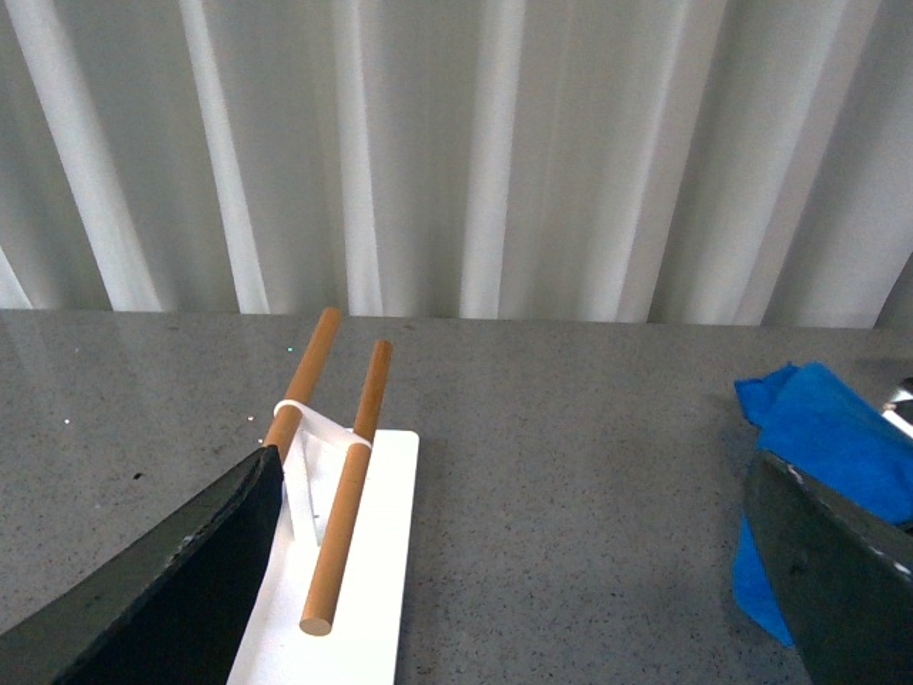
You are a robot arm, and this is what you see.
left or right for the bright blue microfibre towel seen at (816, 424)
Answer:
Right.
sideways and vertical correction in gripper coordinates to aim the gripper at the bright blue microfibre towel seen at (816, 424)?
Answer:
24.1 centimetres to the right / 16.9 centimetres down.
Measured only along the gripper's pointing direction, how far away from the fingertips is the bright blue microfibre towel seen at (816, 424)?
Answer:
Approx. 23.5 centimetres.
